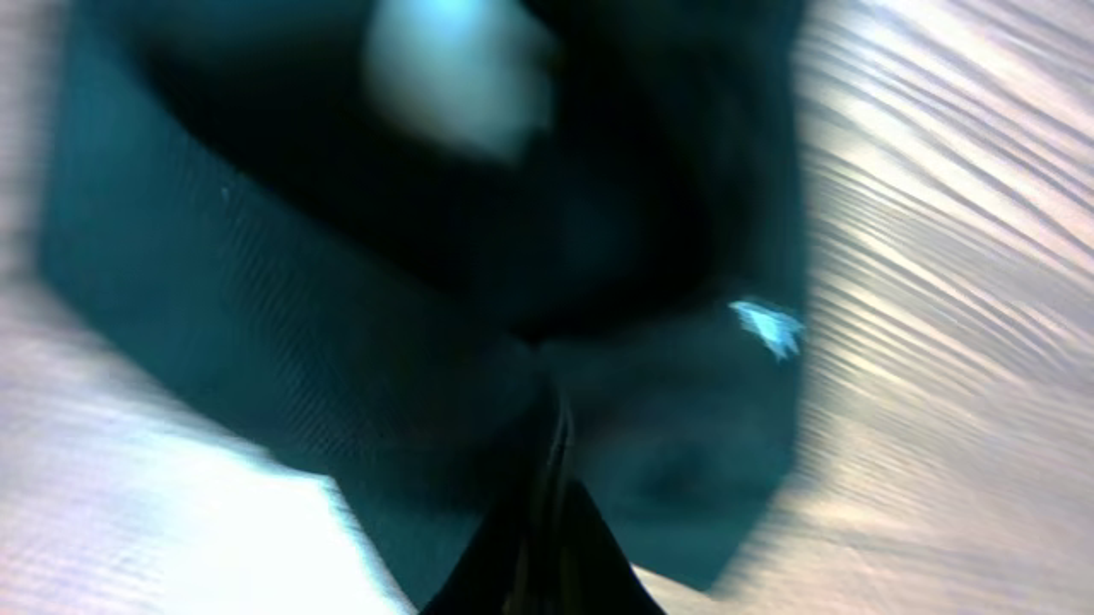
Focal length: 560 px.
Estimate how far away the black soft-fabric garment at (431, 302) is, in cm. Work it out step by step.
Actual span ≈ 24.4 cm
Edges: (69, 302), (804, 302)
Span in the image = 804 - 69 = 735 px
Distance = focal length · actual span / span in the image = 560 · 24.4 / 735 = 18.6 cm
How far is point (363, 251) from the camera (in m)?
0.176
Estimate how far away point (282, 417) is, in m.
0.190
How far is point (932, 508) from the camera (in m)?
0.225
